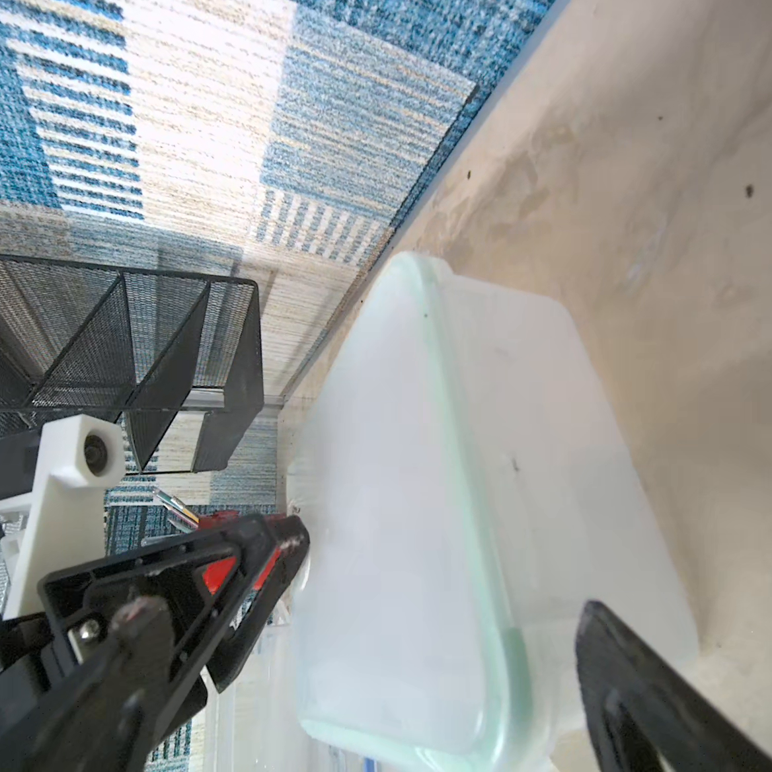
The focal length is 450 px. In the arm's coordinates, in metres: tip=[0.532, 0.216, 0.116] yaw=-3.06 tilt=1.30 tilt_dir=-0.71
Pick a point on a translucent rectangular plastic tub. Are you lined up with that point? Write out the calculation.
Translucent rectangular plastic tub: pixel (466, 495)
Where the gripper would land if lowered straight down: (497, 616)
Gap right in the picture ≈ -0.005 m
Gap up in the picture ≈ 0.026 m
Picture right, in the arm's axes = (cos(yaw), sin(yaw)) = (cos(-3.06), sin(-3.06)) = (-0.997, -0.082)
Picture up, in the arm's axes = (-sin(yaw), cos(yaw)) = (0.082, -0.997)
Move = gap right × picture right + gap up × picture up = -0.005 × (-0.997, -0.082) + 0.026 × (0.082, -0.997) = (0.007, -0.026) m
Target = tip + move = (0.532, 0.216) + (0.007, -0.026) = (0.539, 0.190) m
Length of the move = √(0.007² + (-0.026)²) = 0.027 m
Lined up (within 0.02 m)? 0.027 ≥ 0.02, so no
